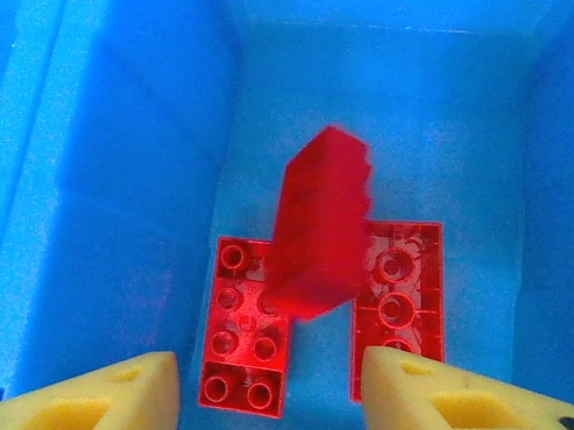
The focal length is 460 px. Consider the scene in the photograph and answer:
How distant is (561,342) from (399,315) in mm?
49

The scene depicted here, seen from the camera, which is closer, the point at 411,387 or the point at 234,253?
the point at 411,387

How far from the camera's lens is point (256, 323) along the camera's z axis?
16.9 cm

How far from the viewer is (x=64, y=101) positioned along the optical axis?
0.09 meters

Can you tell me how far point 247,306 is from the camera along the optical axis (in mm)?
171

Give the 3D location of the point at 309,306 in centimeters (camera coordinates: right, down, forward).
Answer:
(0.7, 3.0, 15.1)

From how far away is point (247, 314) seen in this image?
17.0cm

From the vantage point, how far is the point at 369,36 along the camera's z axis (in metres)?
0.20

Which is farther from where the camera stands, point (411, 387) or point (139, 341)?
point (139, 341)

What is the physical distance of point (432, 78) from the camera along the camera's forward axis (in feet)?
0.65

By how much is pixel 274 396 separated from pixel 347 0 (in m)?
0.16

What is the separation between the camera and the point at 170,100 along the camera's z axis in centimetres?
13.9

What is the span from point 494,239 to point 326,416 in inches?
3.79

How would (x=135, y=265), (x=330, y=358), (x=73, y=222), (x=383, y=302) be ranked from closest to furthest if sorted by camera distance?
1. (x=73, y=222)
2. (x=135, y=265)
3. (x=383, y=302)
4. (x=330, y=358)

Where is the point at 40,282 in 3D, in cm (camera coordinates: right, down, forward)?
(-5.0, 1.4, 9.0)

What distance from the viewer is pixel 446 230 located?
0.19 metres

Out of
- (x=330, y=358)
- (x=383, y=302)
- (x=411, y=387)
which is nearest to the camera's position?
(x=411, y=387)

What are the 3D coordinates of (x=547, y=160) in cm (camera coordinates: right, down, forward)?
(9.5, -2.0, 16.8)

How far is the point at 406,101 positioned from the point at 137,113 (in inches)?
4.84

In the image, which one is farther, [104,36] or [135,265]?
[135,265]

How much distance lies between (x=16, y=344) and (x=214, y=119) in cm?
11.6

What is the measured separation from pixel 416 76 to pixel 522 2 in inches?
1.84

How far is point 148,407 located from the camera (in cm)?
7.3
